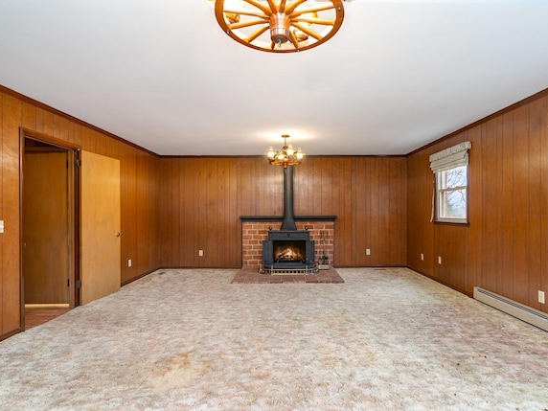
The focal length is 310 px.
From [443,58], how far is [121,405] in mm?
3268

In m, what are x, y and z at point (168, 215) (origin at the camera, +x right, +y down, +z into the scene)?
(-2.21, 0.20, 6.52)

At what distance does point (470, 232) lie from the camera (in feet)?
13.6

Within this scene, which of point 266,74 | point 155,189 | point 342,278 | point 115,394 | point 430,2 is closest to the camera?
point 430,2

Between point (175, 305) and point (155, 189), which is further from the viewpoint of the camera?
point (155, 189)

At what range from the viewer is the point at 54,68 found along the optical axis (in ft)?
8.29

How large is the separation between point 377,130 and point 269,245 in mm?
2850

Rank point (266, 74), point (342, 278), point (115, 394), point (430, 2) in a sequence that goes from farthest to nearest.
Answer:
1. point (342, 278)
2. point (266, 74)
3. point (115, 394)
4. point (430, 2)

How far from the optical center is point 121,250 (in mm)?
5059

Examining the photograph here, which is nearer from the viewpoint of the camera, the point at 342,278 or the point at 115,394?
the point at 115,394

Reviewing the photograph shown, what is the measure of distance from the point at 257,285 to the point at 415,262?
3235 millimetres

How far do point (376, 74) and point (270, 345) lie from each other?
253 cm

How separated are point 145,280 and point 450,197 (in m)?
5.36

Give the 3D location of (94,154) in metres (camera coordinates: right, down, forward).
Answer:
(-2.45, -0.70, 4.29)

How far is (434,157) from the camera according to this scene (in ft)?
16.4

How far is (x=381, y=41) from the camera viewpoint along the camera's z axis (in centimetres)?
205

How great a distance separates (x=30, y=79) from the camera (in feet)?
9.02

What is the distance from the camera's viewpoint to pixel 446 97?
121 inches

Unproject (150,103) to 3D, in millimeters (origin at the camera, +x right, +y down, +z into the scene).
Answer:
(-1322, -1097, 3352)

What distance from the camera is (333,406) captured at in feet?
6.11

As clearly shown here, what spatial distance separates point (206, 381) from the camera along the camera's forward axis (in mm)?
2175

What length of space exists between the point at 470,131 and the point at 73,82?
4750 mm

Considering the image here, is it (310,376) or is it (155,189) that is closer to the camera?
(310,376)
